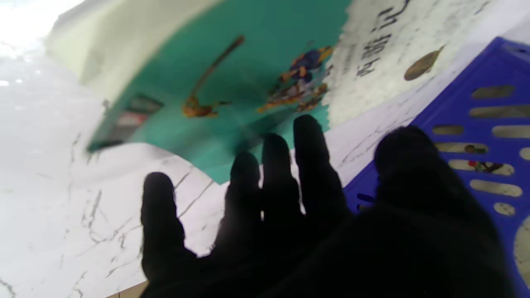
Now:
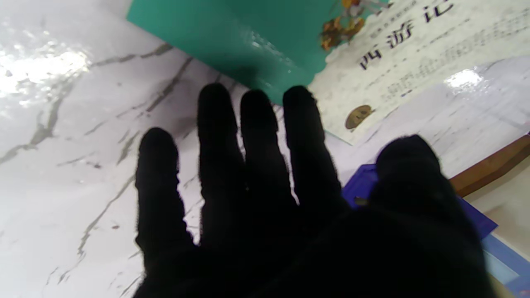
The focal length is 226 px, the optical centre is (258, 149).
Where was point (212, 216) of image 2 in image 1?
on the gripper
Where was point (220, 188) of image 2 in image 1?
moved
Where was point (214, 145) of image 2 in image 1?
moved
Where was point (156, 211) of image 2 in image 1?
moved
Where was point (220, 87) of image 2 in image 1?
moved
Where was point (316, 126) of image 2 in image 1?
on the gripper
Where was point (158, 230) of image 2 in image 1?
on the gripper
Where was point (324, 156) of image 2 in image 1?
on the gripper
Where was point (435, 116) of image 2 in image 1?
out of view
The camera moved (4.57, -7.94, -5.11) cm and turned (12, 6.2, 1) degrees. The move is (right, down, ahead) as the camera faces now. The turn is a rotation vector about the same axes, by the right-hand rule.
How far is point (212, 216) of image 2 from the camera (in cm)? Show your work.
In image 1: it moves with the camera, so can't triangulate
Estimated depth ~ 8.8 cm
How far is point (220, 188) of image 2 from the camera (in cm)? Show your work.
In image 1: it moved, so can't triangulate
Estimated depth ~ 9.2 cm
